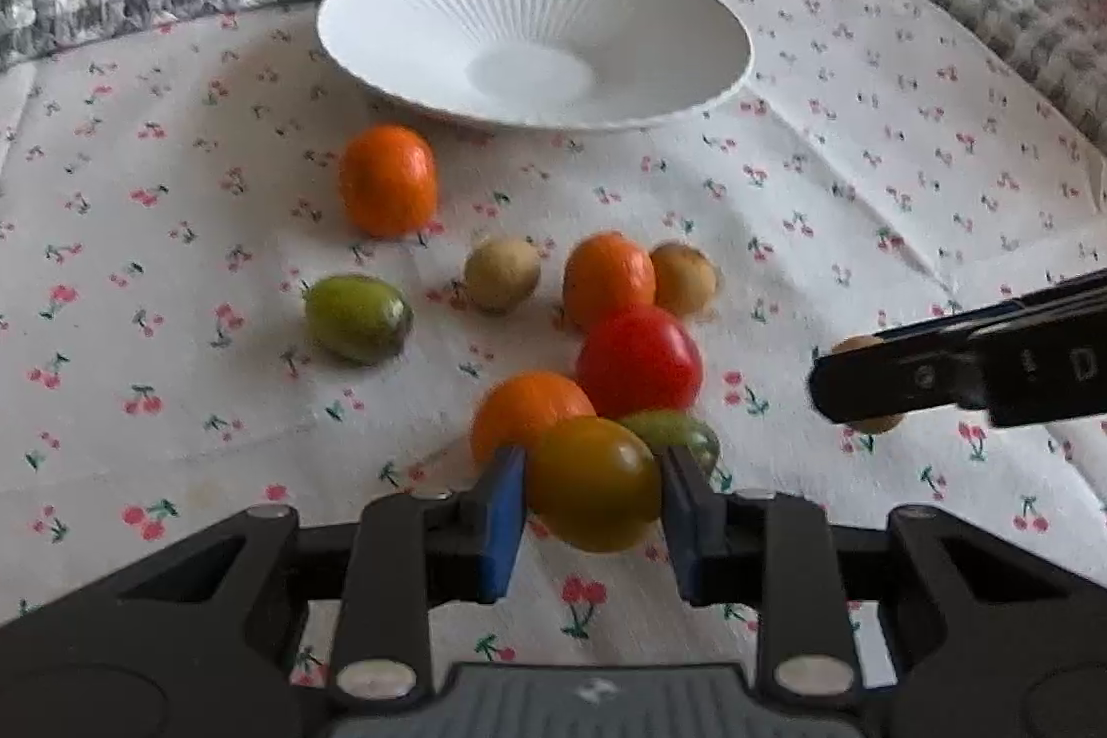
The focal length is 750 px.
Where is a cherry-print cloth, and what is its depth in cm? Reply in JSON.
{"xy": [62, 360], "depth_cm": 21.5}
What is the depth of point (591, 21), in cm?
40.5
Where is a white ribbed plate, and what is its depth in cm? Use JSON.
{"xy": [501, 30], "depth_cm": 39.7}
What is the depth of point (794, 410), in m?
0.25
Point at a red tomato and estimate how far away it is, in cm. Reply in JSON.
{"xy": [640, 360], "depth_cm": 22.3}
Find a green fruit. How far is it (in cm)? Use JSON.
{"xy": [356, 319], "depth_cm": 22.6}
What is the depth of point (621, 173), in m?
0.33
